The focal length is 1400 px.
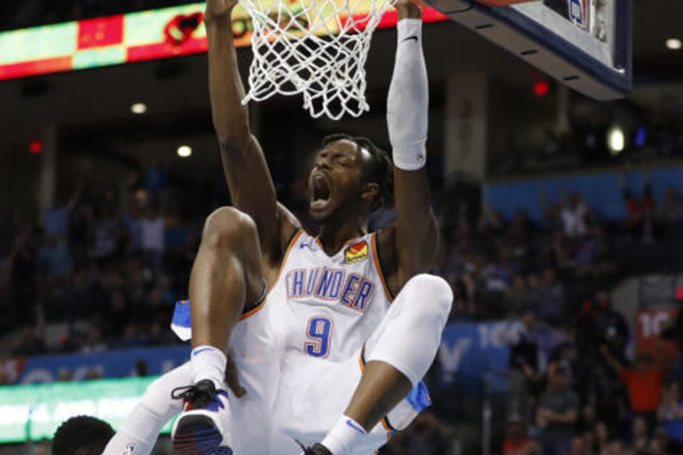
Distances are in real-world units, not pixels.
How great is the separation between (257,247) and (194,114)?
17487mm

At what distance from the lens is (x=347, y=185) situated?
19.8 feet

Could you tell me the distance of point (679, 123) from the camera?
691 inches

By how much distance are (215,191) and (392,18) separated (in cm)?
560

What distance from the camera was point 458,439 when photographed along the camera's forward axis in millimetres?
13288

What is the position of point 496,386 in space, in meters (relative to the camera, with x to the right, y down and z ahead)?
(1.51, 1.55, 13.66)

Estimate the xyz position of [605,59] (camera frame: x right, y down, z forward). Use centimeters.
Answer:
(107, -68, 566)

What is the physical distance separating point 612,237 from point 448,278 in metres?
1.96

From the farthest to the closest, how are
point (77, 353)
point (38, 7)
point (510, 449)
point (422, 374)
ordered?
point (38, 7)
point (77, 353)
point (510, 449)
point (422, 374)

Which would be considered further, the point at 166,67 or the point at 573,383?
the point at 166,67

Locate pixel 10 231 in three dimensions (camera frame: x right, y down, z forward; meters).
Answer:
(-5.03, 0.07, 21.21)

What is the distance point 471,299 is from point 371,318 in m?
9.03

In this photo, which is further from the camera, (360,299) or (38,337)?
(38,337)

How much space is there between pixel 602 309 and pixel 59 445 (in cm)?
886

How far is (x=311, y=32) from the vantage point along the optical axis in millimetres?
6639

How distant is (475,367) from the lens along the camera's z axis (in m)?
14.0

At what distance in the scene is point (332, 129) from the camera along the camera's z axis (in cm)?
2169

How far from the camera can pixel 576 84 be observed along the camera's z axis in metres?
5.68

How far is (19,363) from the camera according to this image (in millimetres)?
17456

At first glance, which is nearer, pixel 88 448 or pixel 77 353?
pixel 88 448

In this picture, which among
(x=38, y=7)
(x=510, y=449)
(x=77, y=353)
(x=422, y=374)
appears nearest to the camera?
(x=422, y=374)

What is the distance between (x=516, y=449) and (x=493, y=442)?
1.42ft

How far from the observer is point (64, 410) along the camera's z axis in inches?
639
